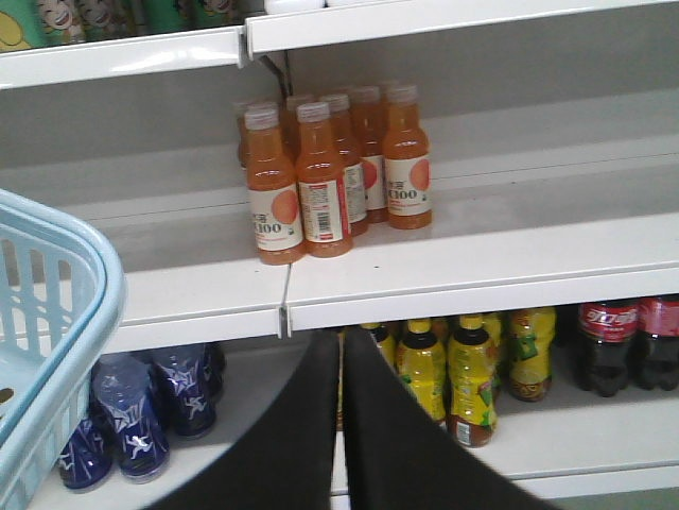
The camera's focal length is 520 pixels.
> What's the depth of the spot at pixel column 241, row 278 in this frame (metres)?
0.672m.
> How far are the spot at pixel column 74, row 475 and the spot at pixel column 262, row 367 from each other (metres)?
0.342m.
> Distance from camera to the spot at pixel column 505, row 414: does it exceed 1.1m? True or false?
False.
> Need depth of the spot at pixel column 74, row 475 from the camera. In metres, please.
0.754m.
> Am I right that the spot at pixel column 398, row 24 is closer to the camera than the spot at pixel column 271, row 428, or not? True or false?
False.
